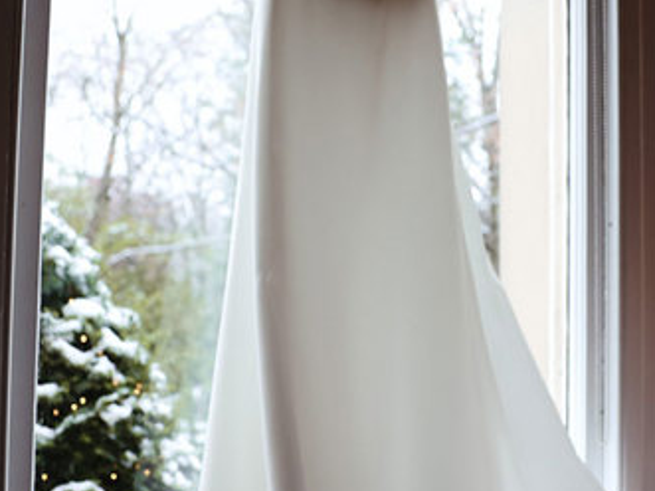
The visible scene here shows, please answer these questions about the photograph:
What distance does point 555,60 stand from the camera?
6.60ft

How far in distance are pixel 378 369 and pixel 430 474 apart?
0.15m

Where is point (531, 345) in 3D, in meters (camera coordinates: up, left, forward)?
(-0.16, -0.32, 2.01)

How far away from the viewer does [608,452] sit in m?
1.94

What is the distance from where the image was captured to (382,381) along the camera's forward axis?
1.63 m

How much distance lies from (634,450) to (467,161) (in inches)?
20.2

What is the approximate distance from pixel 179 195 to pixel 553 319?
26.3 inches

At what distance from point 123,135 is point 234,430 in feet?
1.28

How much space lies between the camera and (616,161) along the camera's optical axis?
198 cm

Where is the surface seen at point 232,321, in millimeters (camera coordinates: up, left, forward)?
(-92, 113, 1567)

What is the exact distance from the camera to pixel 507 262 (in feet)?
6.40

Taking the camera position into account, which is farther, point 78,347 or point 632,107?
point 632,107

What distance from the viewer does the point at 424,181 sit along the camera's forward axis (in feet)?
5.46

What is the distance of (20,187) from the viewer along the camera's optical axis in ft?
4.95

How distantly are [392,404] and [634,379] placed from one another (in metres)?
0.51

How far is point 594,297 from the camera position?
6.47 ft

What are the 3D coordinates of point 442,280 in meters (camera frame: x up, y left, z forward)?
(-0.04, -0.15, 1.66)

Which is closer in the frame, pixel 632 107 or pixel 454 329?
pixel 454 329

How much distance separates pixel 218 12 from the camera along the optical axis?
1.70 m

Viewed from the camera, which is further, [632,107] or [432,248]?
[632,107]

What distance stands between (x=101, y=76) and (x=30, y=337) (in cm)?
34
